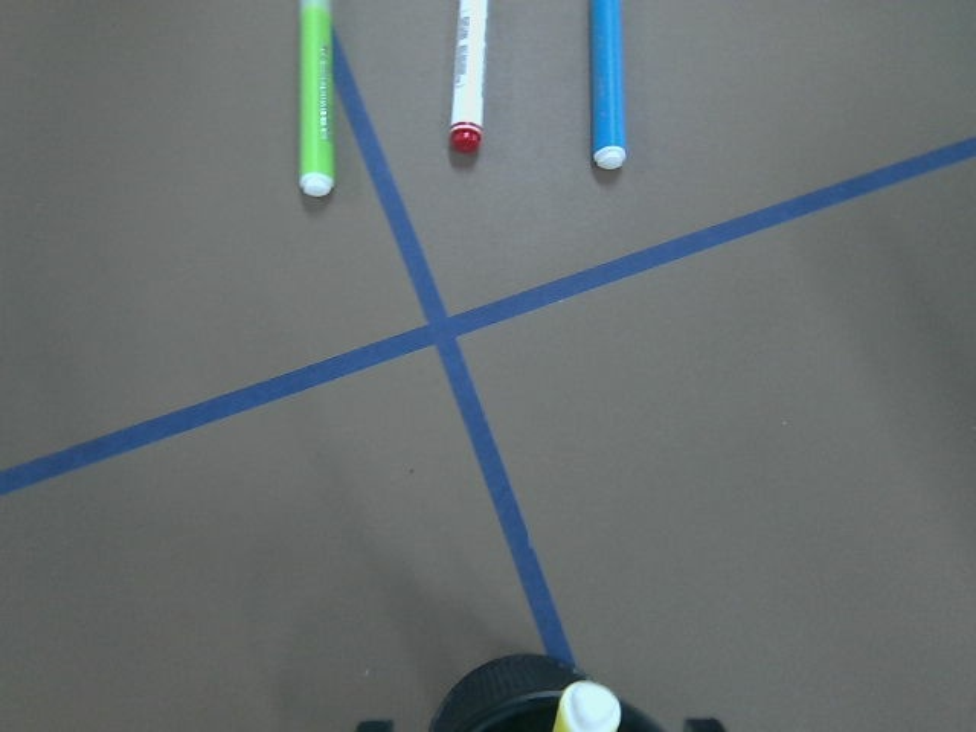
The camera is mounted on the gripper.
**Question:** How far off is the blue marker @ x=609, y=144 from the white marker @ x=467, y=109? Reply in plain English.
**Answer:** approx 2.8 in

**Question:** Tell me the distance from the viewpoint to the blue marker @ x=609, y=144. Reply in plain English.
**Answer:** Depth: 13.5 in.

